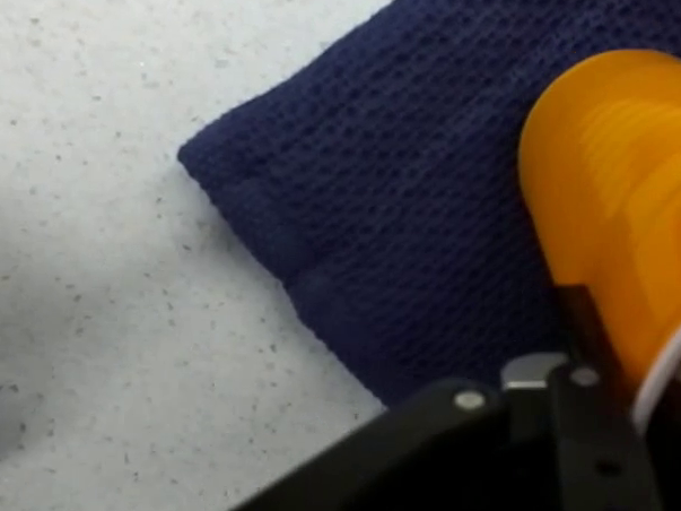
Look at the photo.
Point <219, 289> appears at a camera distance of 28.4 cm.
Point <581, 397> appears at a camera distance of 11.9 cm.
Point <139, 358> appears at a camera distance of 29.3 cm.
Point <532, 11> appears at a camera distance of 24.5 cm.
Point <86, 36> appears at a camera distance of 26.6 cm.
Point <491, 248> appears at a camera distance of 26.1 cm.
